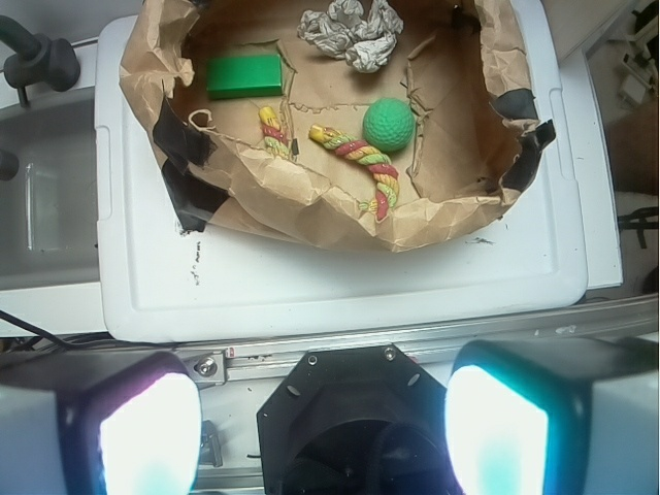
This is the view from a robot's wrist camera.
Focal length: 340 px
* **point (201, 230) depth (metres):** 0.299
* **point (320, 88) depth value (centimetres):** 29.1
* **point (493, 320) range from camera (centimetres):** 29.7
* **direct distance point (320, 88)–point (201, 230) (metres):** 0.162
